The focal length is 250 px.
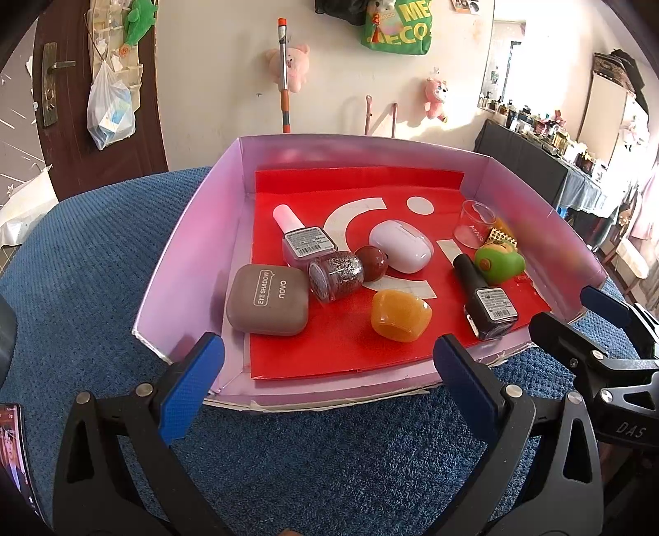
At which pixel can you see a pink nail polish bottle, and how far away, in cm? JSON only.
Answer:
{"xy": [303, 241], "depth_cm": 18.6}

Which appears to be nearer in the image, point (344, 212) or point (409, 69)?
point (344, 212)

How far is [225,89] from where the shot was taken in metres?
0.934

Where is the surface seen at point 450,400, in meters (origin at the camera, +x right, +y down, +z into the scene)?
(0.074, 0.082, 0.124)

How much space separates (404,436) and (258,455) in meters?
0.077

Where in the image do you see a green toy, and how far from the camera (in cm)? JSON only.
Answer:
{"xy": [499, 261], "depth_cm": 17.0}

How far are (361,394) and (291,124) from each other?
4.129 feet

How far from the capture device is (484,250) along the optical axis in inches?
7.16

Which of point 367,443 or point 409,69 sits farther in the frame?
point 409,69

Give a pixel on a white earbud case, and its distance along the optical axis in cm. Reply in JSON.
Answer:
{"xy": [402, 245], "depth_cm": 18.7}

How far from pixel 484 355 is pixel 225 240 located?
8.22 inches

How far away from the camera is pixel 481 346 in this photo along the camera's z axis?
5.92 inches

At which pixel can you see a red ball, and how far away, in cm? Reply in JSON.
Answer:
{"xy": [372, 263], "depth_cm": 17.6}

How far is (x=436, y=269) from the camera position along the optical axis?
205mm

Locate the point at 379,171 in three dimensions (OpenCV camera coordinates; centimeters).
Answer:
(5.9, -10.4, 26.9)

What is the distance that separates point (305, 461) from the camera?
9.8 cm

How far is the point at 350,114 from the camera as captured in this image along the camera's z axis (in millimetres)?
1123

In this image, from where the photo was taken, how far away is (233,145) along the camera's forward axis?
0.683ft

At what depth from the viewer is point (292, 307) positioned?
5.70 inches

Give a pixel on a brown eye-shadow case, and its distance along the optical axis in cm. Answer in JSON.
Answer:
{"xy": [268, 305], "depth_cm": 14.2}

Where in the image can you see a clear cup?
(476, 223)

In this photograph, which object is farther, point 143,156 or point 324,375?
point 143,156

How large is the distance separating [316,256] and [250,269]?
1.78 inches
